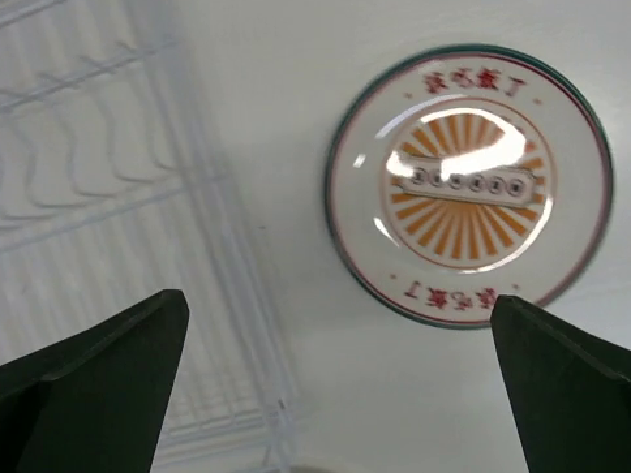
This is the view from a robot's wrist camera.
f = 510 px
Operator: Give me the depth of pixel (460, 336). Report lengths in inches. A rough figure will do.
Robot: 15
Operator: in the picture how much farther away pixel (561, 257) is than pixel (157, 365)
Report lengths in inches. A rough figure will do.
Robot: 9
Operator: Find the depth of pixel (339, 71). Report lengths in inches. A rough figure will do.
Robot: 15
Operator: how far pixel (589, 50) from pixel (339, 71)
Report lengths in inches. A rough figure will do.
Robot: 7
